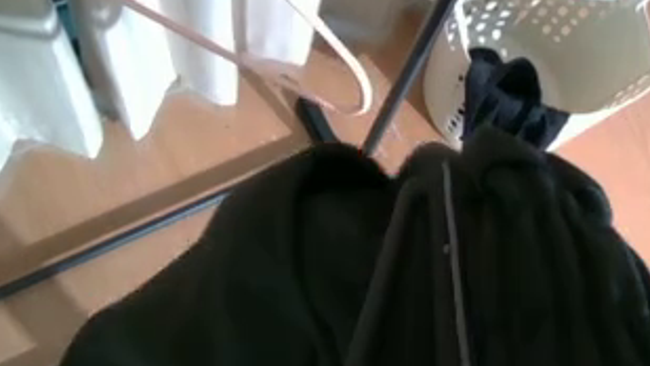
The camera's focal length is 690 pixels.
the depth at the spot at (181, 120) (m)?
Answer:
1.36
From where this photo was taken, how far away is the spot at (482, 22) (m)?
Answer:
1.45
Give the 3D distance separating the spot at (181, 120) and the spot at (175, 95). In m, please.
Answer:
0.05
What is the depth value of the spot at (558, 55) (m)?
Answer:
1.45
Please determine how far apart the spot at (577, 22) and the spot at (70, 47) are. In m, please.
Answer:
0.95
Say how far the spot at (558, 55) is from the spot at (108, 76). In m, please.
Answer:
0.91
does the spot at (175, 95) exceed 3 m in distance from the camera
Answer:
No.
